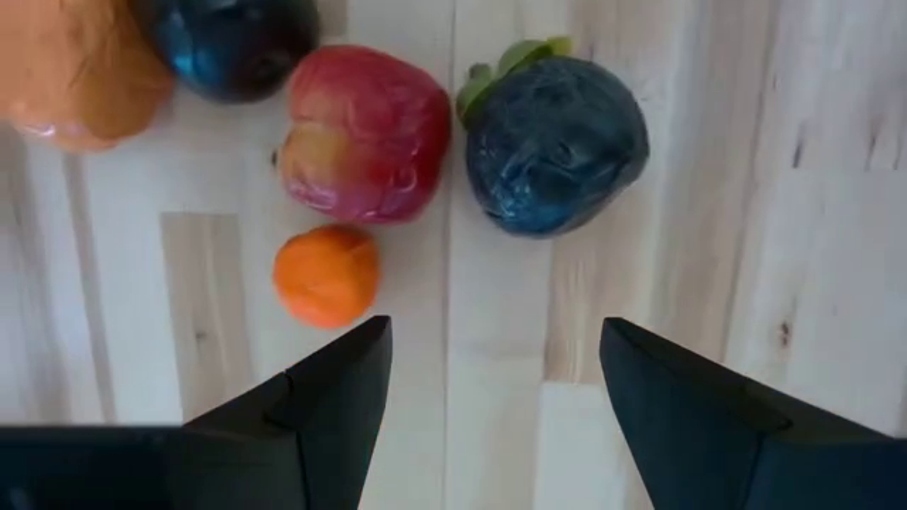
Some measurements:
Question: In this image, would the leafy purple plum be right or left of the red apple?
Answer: Right.

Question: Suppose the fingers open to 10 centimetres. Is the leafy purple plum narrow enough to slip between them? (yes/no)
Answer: Yes.

